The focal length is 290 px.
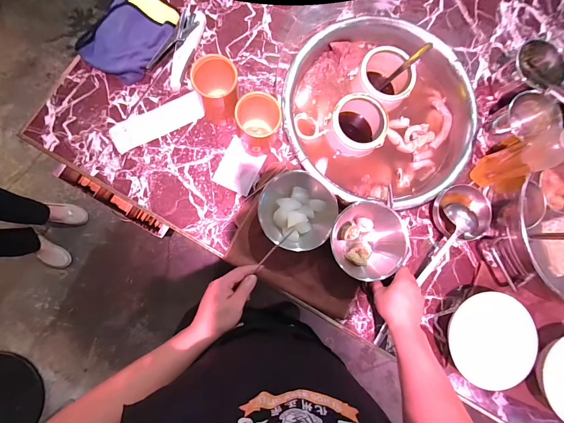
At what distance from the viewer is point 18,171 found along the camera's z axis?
4.151ft

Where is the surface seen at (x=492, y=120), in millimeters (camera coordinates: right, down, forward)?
(481, -208, 684)

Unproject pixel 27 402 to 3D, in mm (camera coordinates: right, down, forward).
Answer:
(-1052, 788, 1168)

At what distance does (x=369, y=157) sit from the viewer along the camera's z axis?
71.3 centimetres

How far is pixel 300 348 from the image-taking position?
430 mm

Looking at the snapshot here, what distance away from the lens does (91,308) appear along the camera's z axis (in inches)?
49.42

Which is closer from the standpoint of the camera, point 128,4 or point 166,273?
point 128,4

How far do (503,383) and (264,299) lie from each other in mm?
969

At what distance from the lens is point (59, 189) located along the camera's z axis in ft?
4.347

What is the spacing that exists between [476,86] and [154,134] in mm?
742

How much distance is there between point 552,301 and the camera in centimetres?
61.5

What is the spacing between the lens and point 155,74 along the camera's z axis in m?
0.613

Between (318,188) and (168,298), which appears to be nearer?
(318,188)

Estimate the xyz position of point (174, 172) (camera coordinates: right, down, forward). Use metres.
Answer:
(-0.220, -0.079, 0.594)

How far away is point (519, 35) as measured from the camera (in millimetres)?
742

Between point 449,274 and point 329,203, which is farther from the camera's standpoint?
point 449,274

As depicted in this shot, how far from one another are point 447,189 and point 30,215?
4.487 feet

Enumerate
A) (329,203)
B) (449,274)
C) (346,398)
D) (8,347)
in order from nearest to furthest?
(346,398) < (329,203) < (449,274) < (8,347)

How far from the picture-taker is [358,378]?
136.2 cm

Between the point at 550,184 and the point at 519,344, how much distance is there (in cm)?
40.2

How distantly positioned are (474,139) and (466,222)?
221mm

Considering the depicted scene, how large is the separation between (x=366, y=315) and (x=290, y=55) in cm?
58.2

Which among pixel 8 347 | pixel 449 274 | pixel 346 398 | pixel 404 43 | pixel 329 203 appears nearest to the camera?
pixel 346 398
